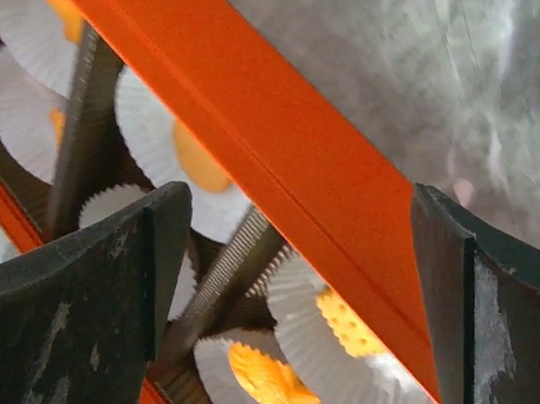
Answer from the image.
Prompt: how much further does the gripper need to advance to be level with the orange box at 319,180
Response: 1.8 centimeters

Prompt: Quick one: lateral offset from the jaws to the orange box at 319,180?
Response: right 0.5 centimeters

